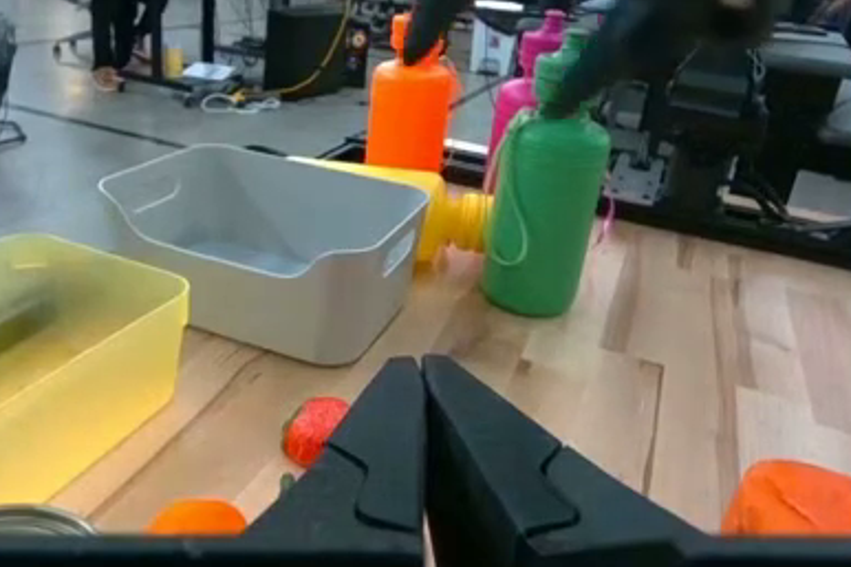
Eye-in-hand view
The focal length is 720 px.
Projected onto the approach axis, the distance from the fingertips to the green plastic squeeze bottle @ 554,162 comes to 36.6 cm.
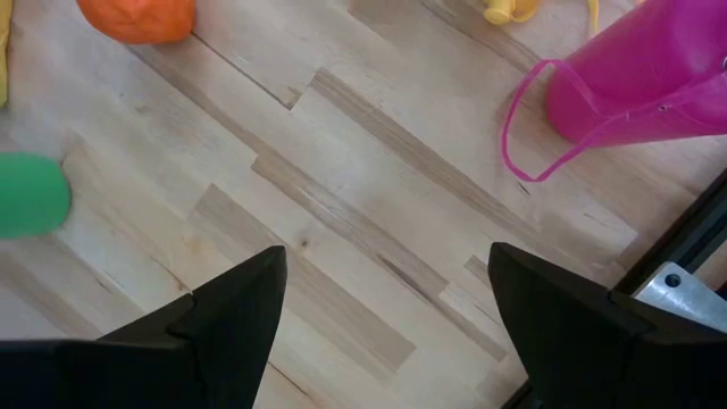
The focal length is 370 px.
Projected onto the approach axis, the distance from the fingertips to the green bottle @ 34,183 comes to 18.4 cm.
